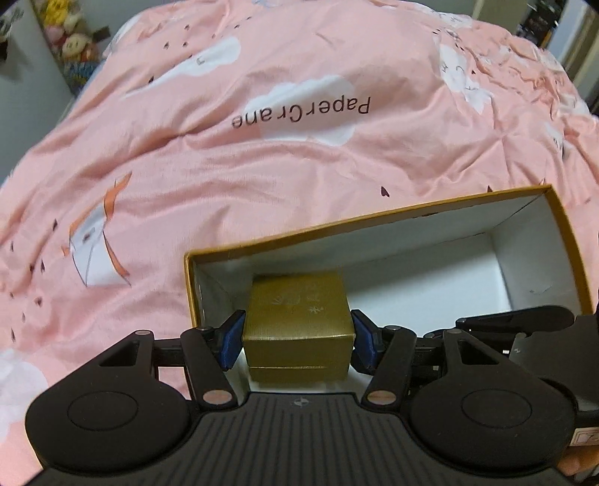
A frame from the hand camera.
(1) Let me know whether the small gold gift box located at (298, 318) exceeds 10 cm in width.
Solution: No.
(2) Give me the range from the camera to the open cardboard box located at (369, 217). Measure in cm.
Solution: Approximately 14.9 cm.
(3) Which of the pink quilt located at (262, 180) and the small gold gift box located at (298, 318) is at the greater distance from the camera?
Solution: That would be the pink quilt.
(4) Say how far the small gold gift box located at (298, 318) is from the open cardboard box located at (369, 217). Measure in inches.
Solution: approx 2.6 in
